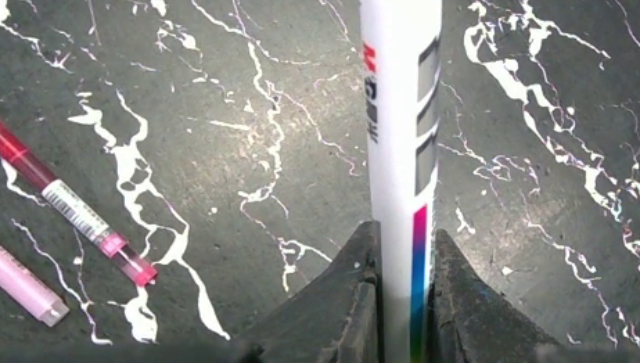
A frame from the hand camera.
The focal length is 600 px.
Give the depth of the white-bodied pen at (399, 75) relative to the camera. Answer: Maybe 7.7 centimeters.
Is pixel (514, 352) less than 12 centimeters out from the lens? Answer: Yes.
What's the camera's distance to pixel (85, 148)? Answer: 28.7 centimeters from the camera.
